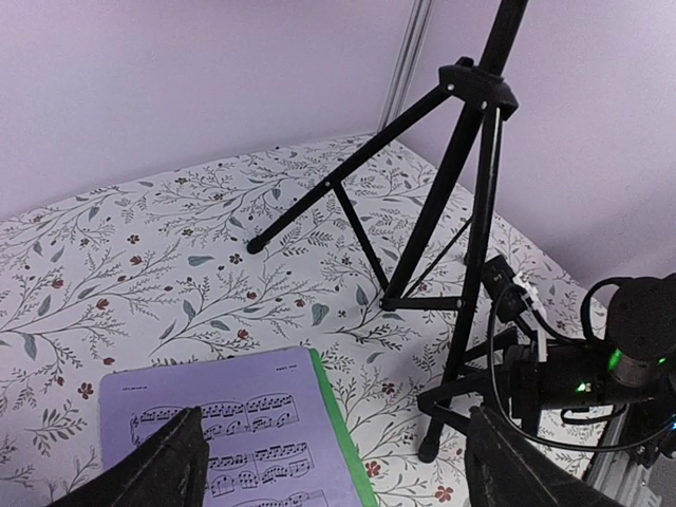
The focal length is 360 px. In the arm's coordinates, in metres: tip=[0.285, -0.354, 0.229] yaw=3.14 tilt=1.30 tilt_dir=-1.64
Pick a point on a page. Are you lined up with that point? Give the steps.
Page: pixel (276, 454)
Where the gripper would land if lowered straight down: below the picture
Gap right in the picture ≈ -0.001 m
Gap up in the picture ≈ 0.052 m
Picture right, in the arm's axes = (cos(yaw), sin(yaw)) = (cos(3.14), sin(3.14)) = (-1.000, 0.002)
Picture up, in the arm's axes = (-sin(yaw), cos(yaw)) = (-0.002, -1.000)
Move = gap right × picture right + gap up × picture up = -0.001 × (-1.000, 0.002) + 0.052 × (-0.002, -1.000) = (0.001, -0.052) m
Target = tip + move = (0.285, -0.354) + (0.001, -0.052) = (0.286, -0.406) m
Length of the move = √(0.001² + (-0.052)²) = 0.052 m
Lined up (within 0.02 m)? 0.052 ≥ 0.02, so no
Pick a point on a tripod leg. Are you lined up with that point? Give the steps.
Tripod leg: pixel (439, 94)
Where the gripper would land if lowered straight down: below the picture
Gap right in the picture ≈ 0.073 m
Gap up in the picture ≈ 0.228 m
Picture right, in the arm's axes = (cos(yaw), sin(yaw)) = (cos(3.14), sin(3.14)) = (-1.000, 0.002)
Picture up, in the arm's axes = (-sin(yaw), cos(yaw)) = (-0.002, -1.000)
Move = gap right × picture right + gap up × picture up = 0.073 × (-1.000, 0.002) + 0.228 × (-0.002, -1.000) = (-0.073, -0.228) m
Target = tip + move = (0.285, -0.354) + (-0.073, -0.228) = (0.212, -0.582) m
Length of the move = √((-0.073)² + (-0.228)²) = 0.239 m
Lined up (within 0.02 m)? 0.239 ≥ 0.02, so no
